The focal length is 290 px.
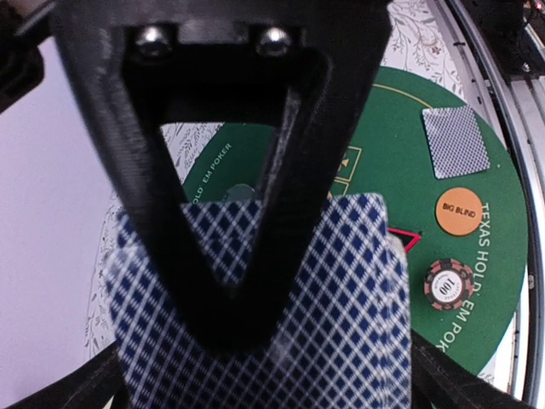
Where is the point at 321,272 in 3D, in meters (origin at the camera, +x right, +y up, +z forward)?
(0.011, -0.016, 0.061)

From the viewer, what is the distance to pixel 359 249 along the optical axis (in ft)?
0.202

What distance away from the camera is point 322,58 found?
0.050m

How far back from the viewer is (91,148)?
1.883ft

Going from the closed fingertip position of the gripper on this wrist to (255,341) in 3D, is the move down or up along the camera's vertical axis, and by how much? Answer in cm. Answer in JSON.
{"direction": "up", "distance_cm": 2.1}

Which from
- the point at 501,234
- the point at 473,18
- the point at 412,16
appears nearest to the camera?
the point at 501,234

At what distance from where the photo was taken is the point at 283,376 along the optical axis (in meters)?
0.058

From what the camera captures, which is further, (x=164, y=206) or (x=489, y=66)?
(x=489, y=66)

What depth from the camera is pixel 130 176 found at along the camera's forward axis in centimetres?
4.8

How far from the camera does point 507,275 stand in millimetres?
200

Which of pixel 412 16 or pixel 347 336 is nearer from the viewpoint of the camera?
pixel 347 336

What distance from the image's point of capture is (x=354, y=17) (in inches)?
1.86

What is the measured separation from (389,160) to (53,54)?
71.1 cm

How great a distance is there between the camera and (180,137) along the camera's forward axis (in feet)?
1.732

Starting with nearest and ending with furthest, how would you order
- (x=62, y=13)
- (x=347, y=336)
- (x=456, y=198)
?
(x=62, y=13), (x=347, y=336), (x=456, y=198)

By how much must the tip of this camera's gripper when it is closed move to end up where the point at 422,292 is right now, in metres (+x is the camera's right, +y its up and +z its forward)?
(0.144, -0.035, 0.146)

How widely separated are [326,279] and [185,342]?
0.034 meters

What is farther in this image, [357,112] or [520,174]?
[520,174]

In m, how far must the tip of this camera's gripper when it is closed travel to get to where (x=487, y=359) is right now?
0.234

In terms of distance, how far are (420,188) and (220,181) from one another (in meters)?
0.274

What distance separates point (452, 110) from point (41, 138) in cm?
71.0

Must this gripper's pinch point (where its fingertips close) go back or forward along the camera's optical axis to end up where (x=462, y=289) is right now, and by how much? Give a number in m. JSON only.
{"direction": "forward", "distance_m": 0.099}

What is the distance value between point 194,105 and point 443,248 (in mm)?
263

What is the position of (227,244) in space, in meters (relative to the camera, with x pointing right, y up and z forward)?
(-0.009, -0.009, 0.059)

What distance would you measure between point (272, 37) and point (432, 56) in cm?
38.1

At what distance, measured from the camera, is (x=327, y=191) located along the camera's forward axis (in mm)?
58

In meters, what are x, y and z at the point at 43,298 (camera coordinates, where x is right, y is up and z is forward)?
(-0.457, -0.198, 0.440)
